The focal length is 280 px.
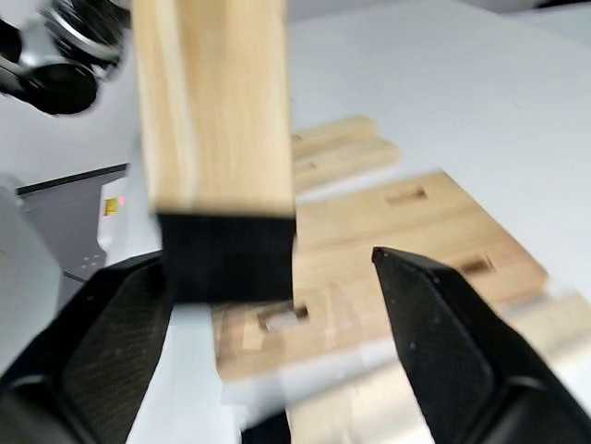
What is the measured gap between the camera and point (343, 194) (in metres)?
0.264

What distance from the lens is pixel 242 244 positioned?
3.14 inches

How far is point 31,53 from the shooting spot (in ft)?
0.870

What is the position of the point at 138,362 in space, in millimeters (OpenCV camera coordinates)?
(-38, 31, 71)

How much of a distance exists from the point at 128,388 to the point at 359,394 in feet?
0.436

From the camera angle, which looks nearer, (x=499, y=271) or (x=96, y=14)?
(x=499, y=271)

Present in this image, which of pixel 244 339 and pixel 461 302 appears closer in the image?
pixel 461 302

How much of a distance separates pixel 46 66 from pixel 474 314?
0.397 meters

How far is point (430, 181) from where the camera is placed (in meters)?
0.258

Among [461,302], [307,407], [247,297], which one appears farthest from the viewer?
[307,407]

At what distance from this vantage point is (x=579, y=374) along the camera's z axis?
6.48 inches

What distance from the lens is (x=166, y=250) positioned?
79mm

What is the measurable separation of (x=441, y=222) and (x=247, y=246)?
199mm

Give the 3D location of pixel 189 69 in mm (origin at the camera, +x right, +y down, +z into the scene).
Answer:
(-26, -43, 72)

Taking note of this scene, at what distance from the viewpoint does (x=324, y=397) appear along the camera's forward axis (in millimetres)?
162

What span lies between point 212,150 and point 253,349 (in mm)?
143

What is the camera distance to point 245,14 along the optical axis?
0.071 meters

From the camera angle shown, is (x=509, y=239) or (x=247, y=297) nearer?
(x=247, y=297)

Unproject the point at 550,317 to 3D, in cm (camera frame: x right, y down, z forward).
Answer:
(16.7, 5.1, 17.9)

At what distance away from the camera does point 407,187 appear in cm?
25.8

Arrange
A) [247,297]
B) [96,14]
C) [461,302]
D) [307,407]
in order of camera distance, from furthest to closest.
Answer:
[96,14]
[307,407]
[247,297]
[461,302]

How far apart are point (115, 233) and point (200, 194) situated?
0.885 feet

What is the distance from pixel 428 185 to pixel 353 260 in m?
0.108
